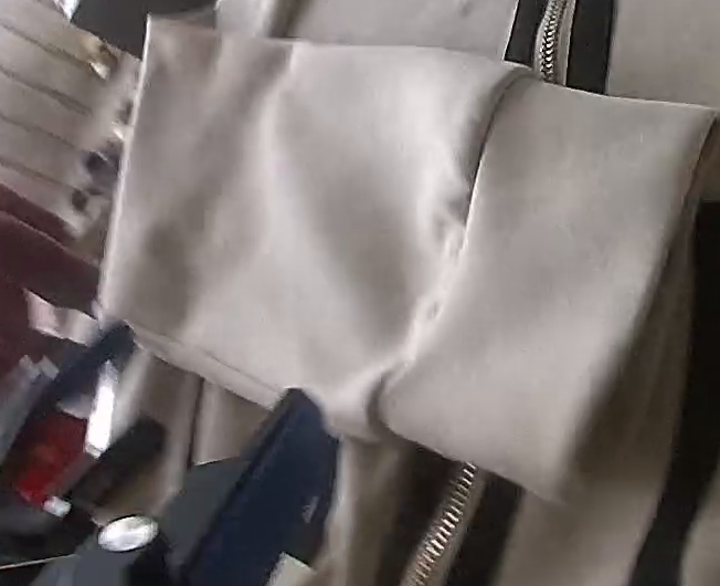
Estimate how far from the lens the surface at (85, 237) is.
172.5 centimetres.
Using depth, how far is the surface at (548, 139) from the surface at (362, 178)?
9.3 centimetres.
Less than 40 centimetres between the lens and the zipper @ (427, 572)? Yes or no?
Yes.
